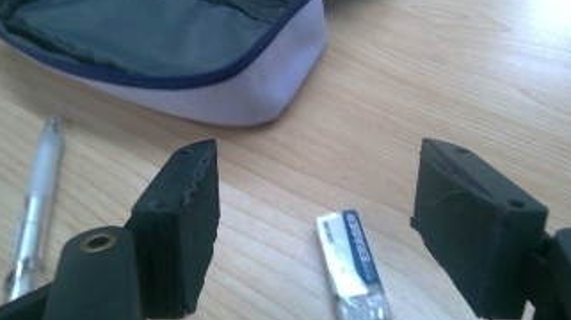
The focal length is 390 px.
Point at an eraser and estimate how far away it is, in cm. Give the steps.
Pixel: (363, 312)
Edges: (330, 275), (374, 265)
Span in the image = √((374 − 330)² + (275 − 265)²) = 45 px
Real span ≈ 1.6 cm
Distance = focal length × real span ÷ span in the image = 390 × 1.6 ÷ 45 = 13.9 cm
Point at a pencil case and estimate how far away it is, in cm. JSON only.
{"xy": [175, 16], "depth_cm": 25.4}
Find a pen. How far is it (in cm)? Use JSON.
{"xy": [25, 278], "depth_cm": 15.1}
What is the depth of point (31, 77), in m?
0.240
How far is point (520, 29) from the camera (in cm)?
23.3
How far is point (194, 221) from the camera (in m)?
0.078
